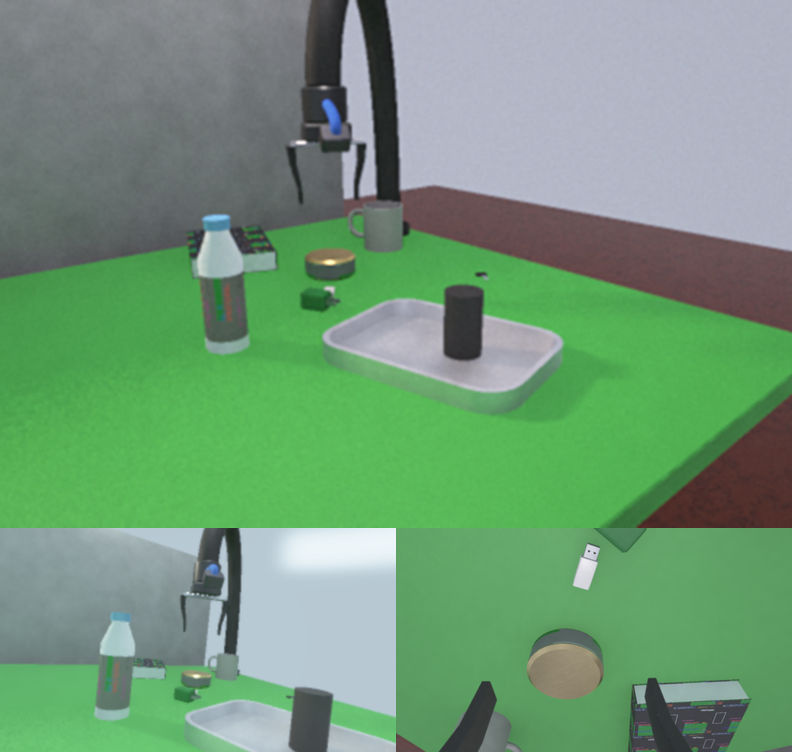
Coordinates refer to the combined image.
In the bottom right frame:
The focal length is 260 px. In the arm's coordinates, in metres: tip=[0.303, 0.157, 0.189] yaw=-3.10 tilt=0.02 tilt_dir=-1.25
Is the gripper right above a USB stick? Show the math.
USB stick: pixel (586, 566)
Spot straight below the gripper: (578, 579)
Error right in the image ≈ 0.008 m
Error up in the image ≈ 0.012 m
Image right, in the arm's axes = (cos(yaw), sin(yaw)) = (cos(-3.10), sin(-3.10)) = (-0.999, -0.042)
Image up, in the arm's axes = (-sin(yaw), cos(yaw)) = (0.042, -0.999)
Move = error right · image right + error up · image up = 0.008 · (-0.999, -0.042) + 0.012 · (0.042, -0.999) = (-0.007, -0.012) m
Goal = tip + move = (0.303, 0.157) + (-0.007, -0.012) = (0.296, 0.145) m
Length of the move = √((-0.007)² + (-0.012)²) = 0.014 m
Lined up (within 0.02 m)? 0.014 < 0.02, so yes
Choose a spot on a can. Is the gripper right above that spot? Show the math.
Can: pixel (565, 664)
Spot straight below the gripper: (578, 579)
Error right in the image ≈ -0.015 m
Error up in the image ≈ -0.083 m
Image right, in the arm's axes = (cos(yaw), sin(yaw)) = (cos(-3.10), sin(-3.10)) = (-0.999, -0.042)
Image up, in the arm's axes = (-sin(yaw), cos(yaw)) = (0.042, -0.999)
Move = error right · image right + error up · image up = -0.015 · (-0.999, -0.042) + (-0.083) · (0.042, -0.999) = (0.011, 0.084) m
Goal = tip + move = (0.303, 0.157) + (0.011, 0.084) = (0.314, 0.241) m
Length of the move = √(0.011² + 0.084²) = 0.085 m
Lined up (within 0.02 m)? 0.085 ≥ 0.02, so no
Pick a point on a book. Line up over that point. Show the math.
Book: pixel (692, 713)
Spot straight below the gripper: (578, 579)
Error right in the image ≈ 0.140 m
Error up in the image ≈ -0.175 m
Image right, in the arm's axes = (cos(yaw), sin(yaw)) = (cos(-3.10), sin(-3.10)) = (-0.999, -0.042)
Image up, in the arm's axes = (-sin(yaw), cos(yaw)) = (0.042, -0.999)
Move = error right · image right + error up · image up = 0.140 · (-0.999, -0.042) + (-0.175) · (0.042, -0.999) = (-0.147, 0.169) m
Goal = tip + move = (0.303, 0.157) + (-0.147, 0.169) = (0.156, 0.326) m
Length of the move = √((-0.147)² + 0.169²) = 0.224 m
Lined up before moving (within 0.02 m)? 0.224 ≥ 0.02, so no
